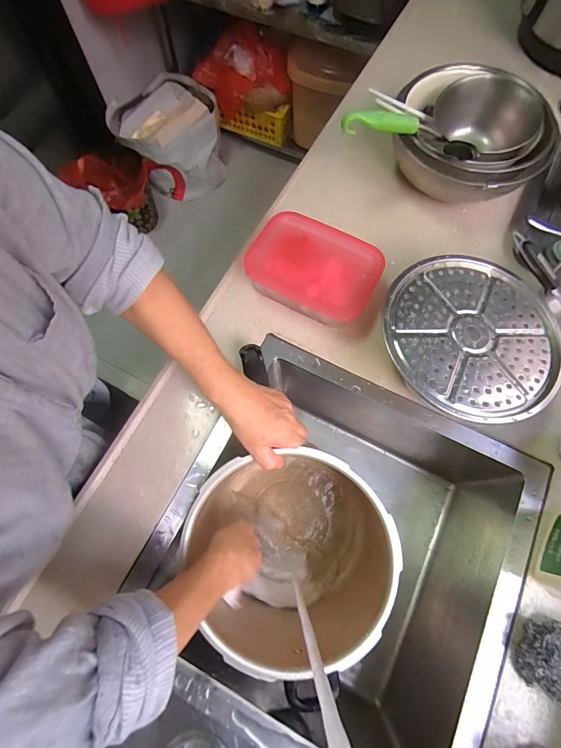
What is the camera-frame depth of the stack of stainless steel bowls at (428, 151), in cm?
55.8
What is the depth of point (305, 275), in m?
0.494
